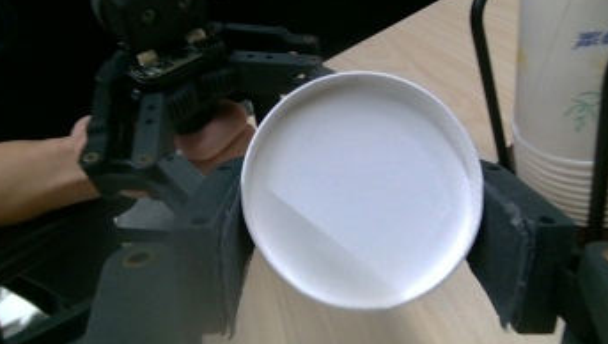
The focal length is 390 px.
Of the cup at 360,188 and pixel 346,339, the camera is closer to the cup at 360,188.
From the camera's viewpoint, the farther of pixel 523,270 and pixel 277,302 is pixel 277,302.
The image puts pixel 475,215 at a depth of 78 mm.
